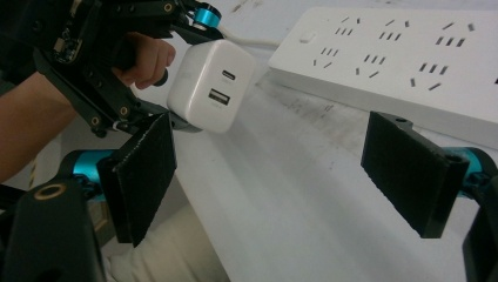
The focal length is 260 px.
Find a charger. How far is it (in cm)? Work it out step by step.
Location: (212, 85)
Opposite edges: (192, 123), (230, 42)
Apparent span = sqrt((230 - 192)^2 + (123 - 42)^2) = 89 px
Actual span ≈ 4.8 cm
Distance = focal length * actual span / apparent span = 260 * 4.8 / 89 = 14.0 cm
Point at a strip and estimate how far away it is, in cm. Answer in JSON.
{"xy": [399, 59], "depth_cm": 19.3}
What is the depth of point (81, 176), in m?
0.078
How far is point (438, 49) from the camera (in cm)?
18.1
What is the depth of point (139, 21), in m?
0.173
